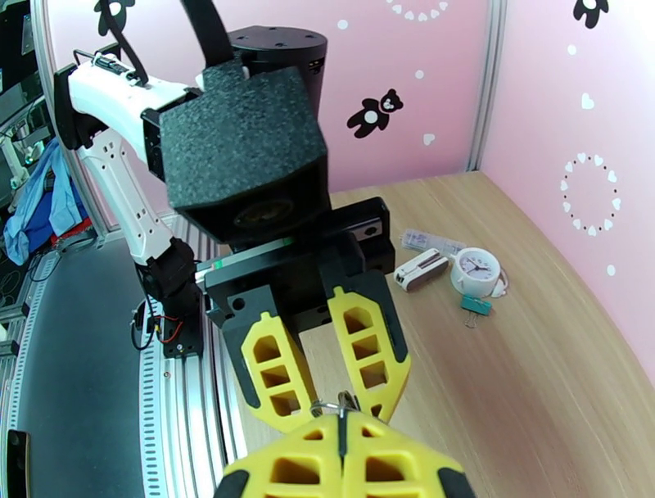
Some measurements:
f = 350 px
(1) Is point (x=616, y=211) further away from the camera than point (x=109, y=427)?
[A] Yes [B] No
Solution: A
(2) what depth is point (x=457, y=246) at
[A] 1.30 m [B] 0.65 m [C] 2.58 m [D] 5.15 m
Solution: B
(3) I want the one farther from the camera, point (x=385, y=224) or point (x=125, y=184).
[A] point (x=385, y=224) [B] point (x=125, y=184)
Solution: B
(4) What's the distance to point (x=302, y=140) from the camera position?
[A] 0.08 m [B] 0.12 m [C] 0.19 m
Solution: A
